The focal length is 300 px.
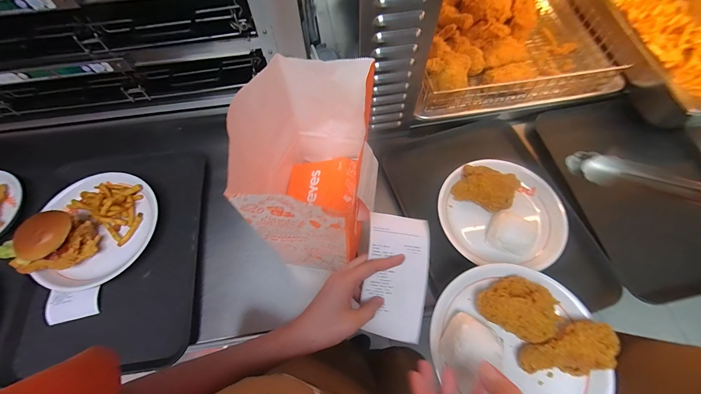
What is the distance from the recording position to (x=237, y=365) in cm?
30.2

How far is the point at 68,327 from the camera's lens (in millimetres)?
496

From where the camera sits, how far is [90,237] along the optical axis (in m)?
0.526

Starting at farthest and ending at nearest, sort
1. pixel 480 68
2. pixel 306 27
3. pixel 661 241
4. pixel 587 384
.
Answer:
pixel 306 27 → pixel 480 68 → pixel 661 241 → pixel 587 384

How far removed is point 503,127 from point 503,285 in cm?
35.6

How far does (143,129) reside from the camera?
72.4 cm

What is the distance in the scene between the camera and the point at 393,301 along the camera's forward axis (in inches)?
14.49

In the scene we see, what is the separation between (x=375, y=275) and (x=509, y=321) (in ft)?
0.632

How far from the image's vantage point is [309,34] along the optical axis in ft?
2.521

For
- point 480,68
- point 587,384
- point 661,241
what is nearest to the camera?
point 587,384

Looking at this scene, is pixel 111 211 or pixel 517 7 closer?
pixel 111 211

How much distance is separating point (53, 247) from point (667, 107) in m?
1.166

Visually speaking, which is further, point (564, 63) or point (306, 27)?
point (306, 27)

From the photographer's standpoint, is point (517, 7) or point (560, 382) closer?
point (560, 382)

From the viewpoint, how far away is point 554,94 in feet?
2.090

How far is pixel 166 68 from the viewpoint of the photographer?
0.603 meters

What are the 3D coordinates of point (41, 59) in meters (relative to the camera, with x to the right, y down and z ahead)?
(-0.561, -0.249, 0.539)

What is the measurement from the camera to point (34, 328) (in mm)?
485

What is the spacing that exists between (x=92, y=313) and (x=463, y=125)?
779 mm

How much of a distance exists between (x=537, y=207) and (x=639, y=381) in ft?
0.926

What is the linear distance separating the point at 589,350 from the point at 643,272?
261mm

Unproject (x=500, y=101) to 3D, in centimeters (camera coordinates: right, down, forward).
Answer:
(31.7, -20.3, 62.8)

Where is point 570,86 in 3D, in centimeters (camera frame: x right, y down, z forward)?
(46.0, -23.1, 61.9)
